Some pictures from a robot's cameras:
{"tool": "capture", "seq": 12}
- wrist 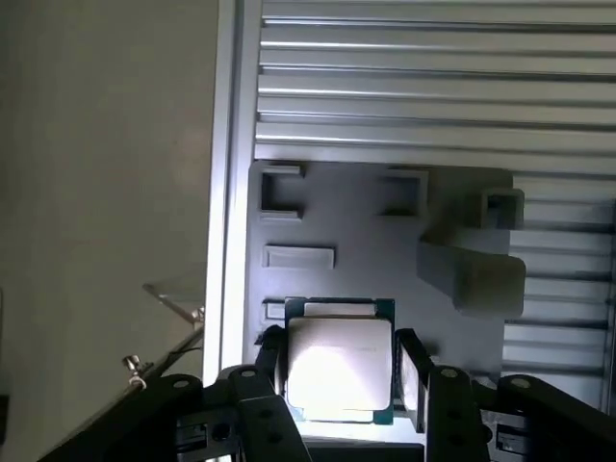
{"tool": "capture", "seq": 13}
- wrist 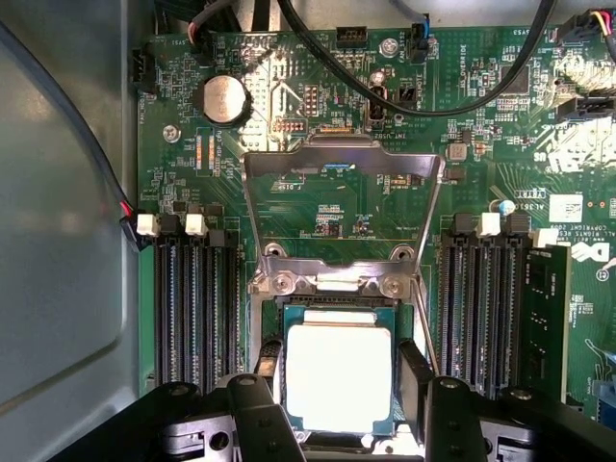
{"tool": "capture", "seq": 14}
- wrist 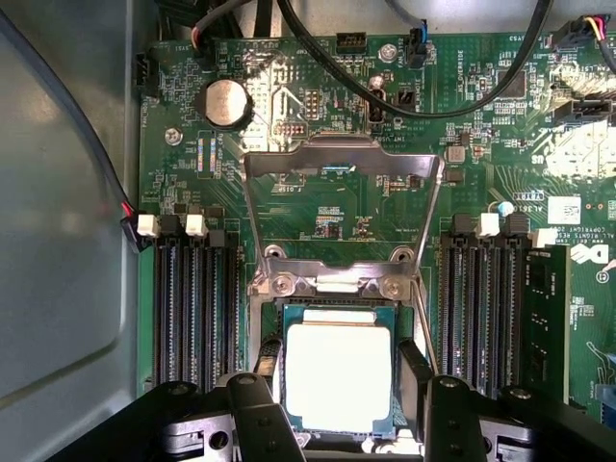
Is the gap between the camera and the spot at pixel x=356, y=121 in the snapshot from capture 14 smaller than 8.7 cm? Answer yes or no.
No.
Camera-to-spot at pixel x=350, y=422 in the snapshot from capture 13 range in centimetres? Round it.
Roughly 15 cm.
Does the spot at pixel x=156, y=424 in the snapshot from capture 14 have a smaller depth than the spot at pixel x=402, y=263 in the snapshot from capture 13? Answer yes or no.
Yes.
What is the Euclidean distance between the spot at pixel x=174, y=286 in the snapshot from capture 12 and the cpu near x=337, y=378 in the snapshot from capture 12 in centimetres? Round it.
Roughly 108 cm.
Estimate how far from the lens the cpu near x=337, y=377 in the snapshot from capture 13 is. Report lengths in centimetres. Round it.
Roughly 15 cm.
